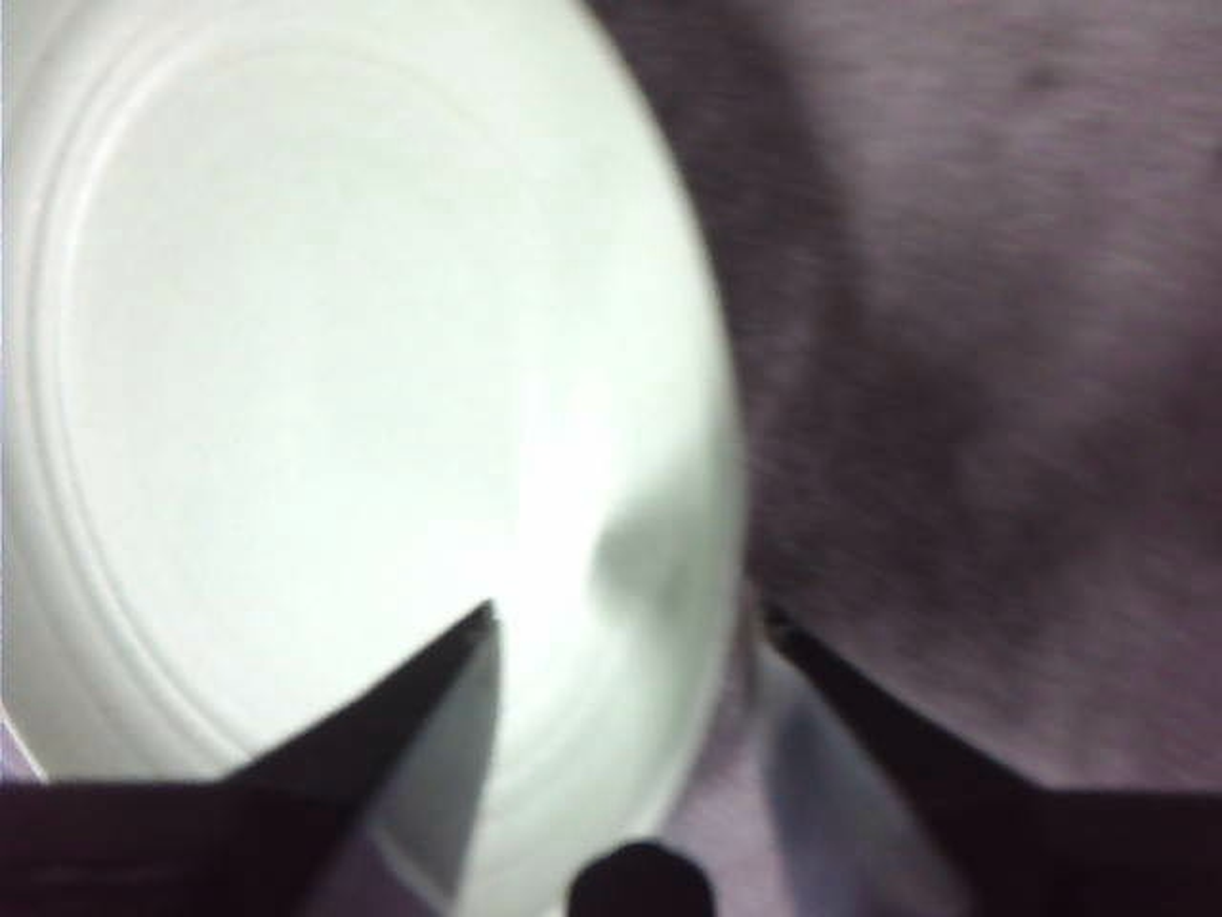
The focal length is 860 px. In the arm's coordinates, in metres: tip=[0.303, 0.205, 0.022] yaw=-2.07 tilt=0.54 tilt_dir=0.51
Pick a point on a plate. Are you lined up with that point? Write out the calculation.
Plate: pixel (367, 358)
Spot straight below the gripper: (654, 606)
Error right in the picture ≈ -0.057 m
Error up in the picture ≈ 0.040 m
Picture right, in the arm's axes = (cos(yaw), sin(yaw)) = (cos(-2.07), sin(-2.07)) = (-0.479, -0.878)
Picture up, in the arm's axes = (-sin(yaw), cos(yaw)) = (0.878, -0.479)
Move = error right × picture right + error up × picture up = -0.057 × (-0.479, -0.878) + 0.040 × (0.878, -0.479) = (0.062, 0.031) m
New position = tip + move = (0.303, 0.205) + (0.062, 0.031) = (0.365, 0.236) m
Length of the move = √(0.062² + 0.031²) = 0.069 m
Lined up (within 0.02 m)? 0.069 ≥ 0.02, so no
